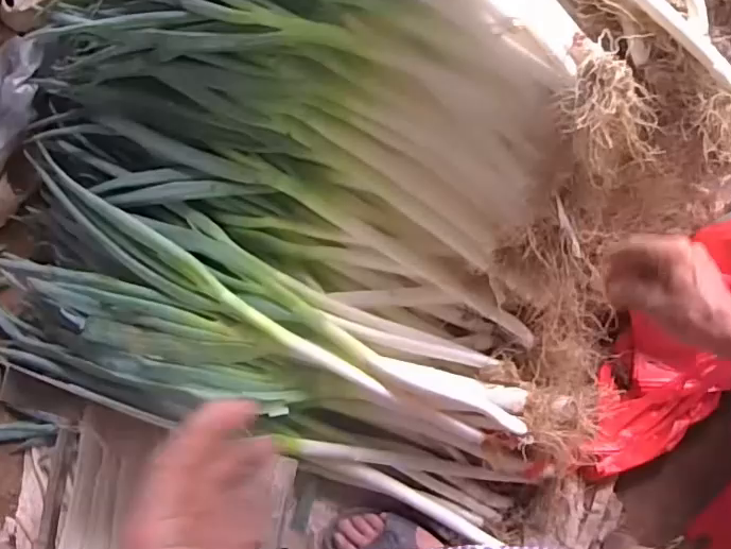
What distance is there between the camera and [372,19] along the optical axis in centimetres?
72.9

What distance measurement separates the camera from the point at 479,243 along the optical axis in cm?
74.4

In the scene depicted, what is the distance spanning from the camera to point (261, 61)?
812 millimetres

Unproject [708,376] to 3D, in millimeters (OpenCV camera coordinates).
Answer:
(424, 140, 738)

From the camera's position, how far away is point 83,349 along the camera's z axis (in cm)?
94.4

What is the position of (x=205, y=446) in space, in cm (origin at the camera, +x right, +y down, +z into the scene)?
(-8.4, 8.7, 32.0)

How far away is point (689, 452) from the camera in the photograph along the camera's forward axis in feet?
2.494

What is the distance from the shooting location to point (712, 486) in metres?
0.739

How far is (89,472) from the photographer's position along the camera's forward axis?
74.5 cm

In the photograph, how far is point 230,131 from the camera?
88.4cm

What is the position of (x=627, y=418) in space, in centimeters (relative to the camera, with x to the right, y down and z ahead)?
(32.8, 19.2, 78.2)

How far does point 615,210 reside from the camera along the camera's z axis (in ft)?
2.255
